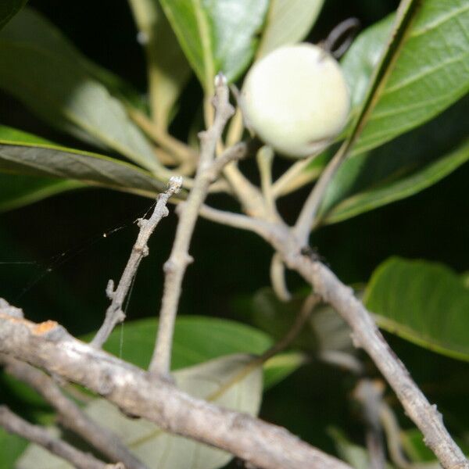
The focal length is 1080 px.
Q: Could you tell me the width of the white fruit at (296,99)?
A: 1.8 centimeters
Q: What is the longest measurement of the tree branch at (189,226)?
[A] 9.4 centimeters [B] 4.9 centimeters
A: [B] 4.9 centimeters
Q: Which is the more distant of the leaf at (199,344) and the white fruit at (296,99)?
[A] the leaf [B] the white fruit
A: [A] the leaf
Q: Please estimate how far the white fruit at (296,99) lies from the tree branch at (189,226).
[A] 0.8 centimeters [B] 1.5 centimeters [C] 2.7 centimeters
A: [C] 2.7 centimeters
